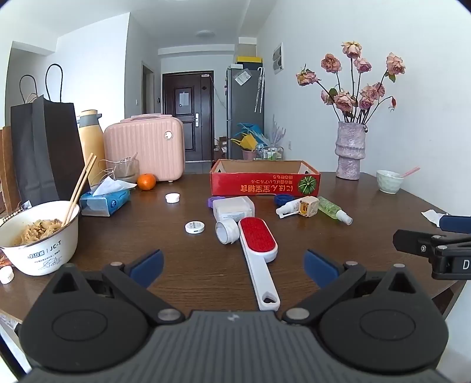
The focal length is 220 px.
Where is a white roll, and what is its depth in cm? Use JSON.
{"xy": [228, 233], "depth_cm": 38.2}
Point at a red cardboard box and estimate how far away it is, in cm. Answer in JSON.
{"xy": [232, 177], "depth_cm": 62.9}
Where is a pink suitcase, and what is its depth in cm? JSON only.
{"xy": [152, 136], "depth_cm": 71.3}
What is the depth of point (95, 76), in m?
2.277
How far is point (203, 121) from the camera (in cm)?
478.5
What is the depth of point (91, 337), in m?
0.040
